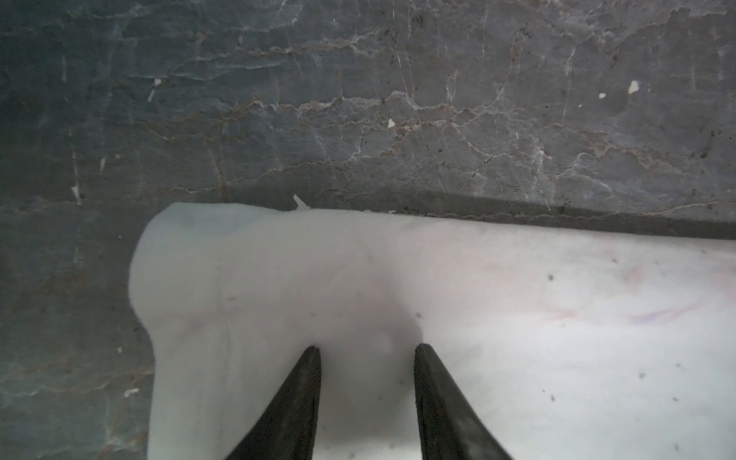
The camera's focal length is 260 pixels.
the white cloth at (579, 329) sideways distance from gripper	Right by 3.3 inches.
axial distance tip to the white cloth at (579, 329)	0.4 inches.
